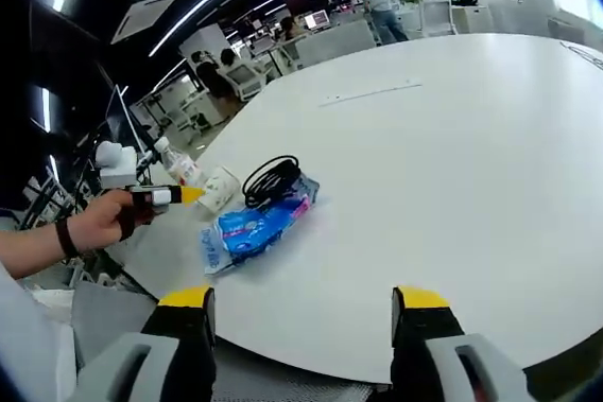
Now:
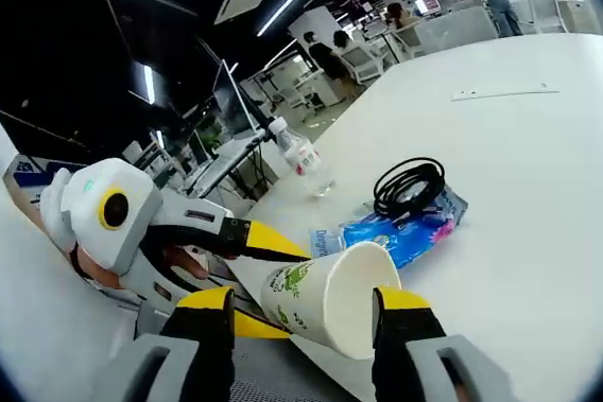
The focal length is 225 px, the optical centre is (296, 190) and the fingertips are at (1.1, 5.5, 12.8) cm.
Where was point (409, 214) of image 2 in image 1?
[270, 200]
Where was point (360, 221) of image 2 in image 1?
[232, 212]
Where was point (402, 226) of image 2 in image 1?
[267, 211]
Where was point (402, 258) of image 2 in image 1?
[268, 235]
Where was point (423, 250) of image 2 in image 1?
[285, 227]
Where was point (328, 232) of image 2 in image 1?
[210, 229]
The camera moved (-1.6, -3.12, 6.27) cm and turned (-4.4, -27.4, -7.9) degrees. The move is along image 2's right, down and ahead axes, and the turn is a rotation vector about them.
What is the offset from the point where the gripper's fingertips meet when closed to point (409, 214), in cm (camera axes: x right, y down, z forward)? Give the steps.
Match in image 1: (270, 200)
Lens distortion: too large to triangulate
Depth by eye ≈ 22.6 cm
Right of the camera ≈ 12.5 cm
Down from the camera ≈ 2.7 cm
Offset = (right, down, depth) - fingertips = (12.5, 2.7, 22.6) - (1.1, 5.5, 12.8) = (11.4, -2.8, 9.8) cm
Is that point where the fingertips would close? no
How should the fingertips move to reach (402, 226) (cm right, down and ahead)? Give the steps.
Match in image 1: (267, 211)
Lens distortion: too large to triangulate
Depth by eye ≈ 22.6 cm
Right of the camera ≈ 11.7 cm
Down from the camera ≈ 4.0 cm
Offset = (right, down, depth) - fingertips = (11.7, 4.0, 22.6) - (1.1, 5.5, 12.8) = (10.6, -1.5, 9.8) cm
Is that point where the fingertips would close? no
